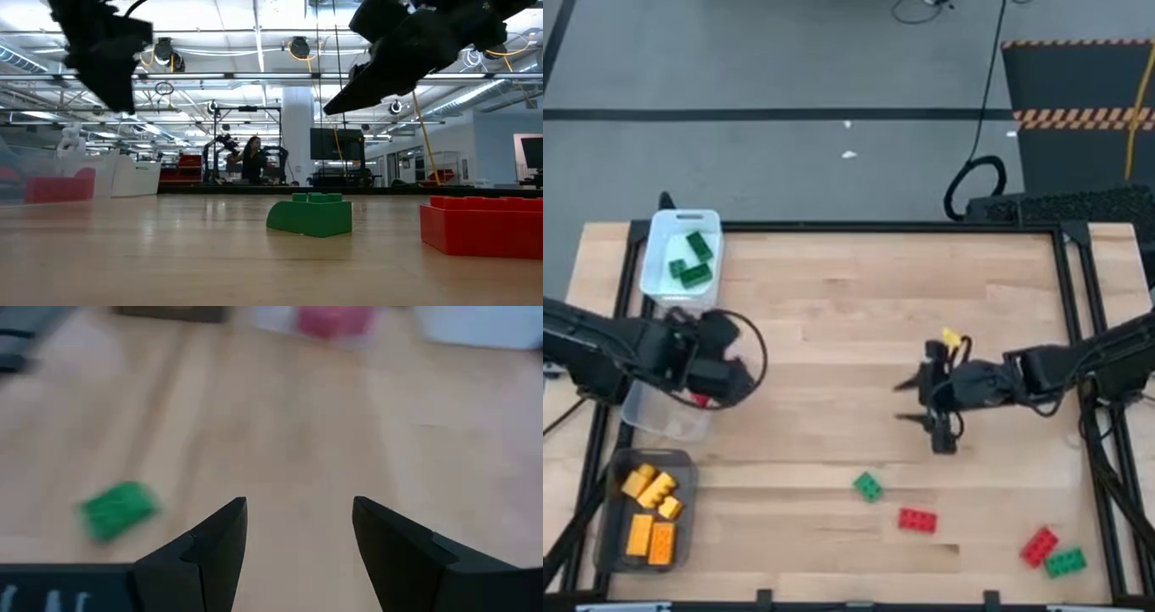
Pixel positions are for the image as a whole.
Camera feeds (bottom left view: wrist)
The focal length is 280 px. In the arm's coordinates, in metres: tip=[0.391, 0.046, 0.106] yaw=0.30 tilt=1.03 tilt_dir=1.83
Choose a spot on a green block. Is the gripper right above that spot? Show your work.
Green block: at (118, 508)
Going straight down, the gripper lands at: (278, 581)
Offset right in the image: about -0.114 m
Offset up in the image: about 0.040 m
Image right, in the arm's axes = (cos(yaw), sin(yaw)) = (cos(0.30), sin(0.30)) = (0.955, 0.296)
Image up, in the arm's axes = (-sin(yaw), cos(yaw)) = (-0.296, 0.955)
Move = offset right * image right + offset up * image up = -0.114 * (0.955, 0.296) + 0.040 * (-0.296, 0.955) = (-0.121, 0.004) m
Goal = tip + move = (0.391, 0.046) + (-0.121, 0.004) = (0.270, 0.050) m
Distance to move = sqrt((-0.121)^2 + 0.004^2) = 0.121 m
Lined up (within 0.02 m)? 0.121 >= 0.02, so no
